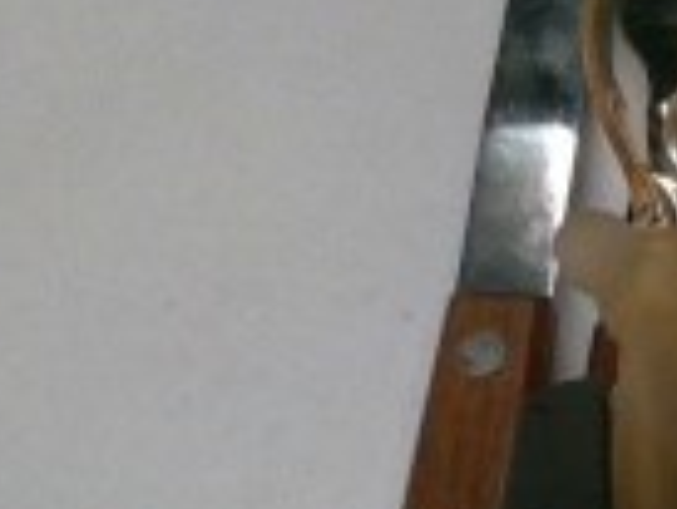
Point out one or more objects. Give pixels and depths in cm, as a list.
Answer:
- spoon (674, 27): 15.0 cm
- wooden-handled knife (511, 140): 14.7 cm

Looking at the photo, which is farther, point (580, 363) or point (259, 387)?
point (259, 387)

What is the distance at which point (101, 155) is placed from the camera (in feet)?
0.57

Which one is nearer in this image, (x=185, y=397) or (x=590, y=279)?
(x=590, y=279)

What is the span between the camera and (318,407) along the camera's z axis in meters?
0.14

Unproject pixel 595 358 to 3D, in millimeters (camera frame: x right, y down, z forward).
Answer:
(27, 11, 112)

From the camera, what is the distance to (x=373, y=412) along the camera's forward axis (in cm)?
13.6

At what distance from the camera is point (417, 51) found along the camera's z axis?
16.5 centimetres

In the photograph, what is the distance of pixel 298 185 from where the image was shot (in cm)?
15.9

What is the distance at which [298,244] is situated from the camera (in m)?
0.15

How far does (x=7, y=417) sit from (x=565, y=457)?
94mm

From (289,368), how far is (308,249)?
1.8 centimetres

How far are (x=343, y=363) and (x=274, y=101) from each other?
4.7cm

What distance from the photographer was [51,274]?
165 millimetres

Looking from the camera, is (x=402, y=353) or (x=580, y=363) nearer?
(x=580, y=363)

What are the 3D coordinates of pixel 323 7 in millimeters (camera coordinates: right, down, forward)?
(-1, -38, 176)

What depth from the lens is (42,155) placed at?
17.9cm
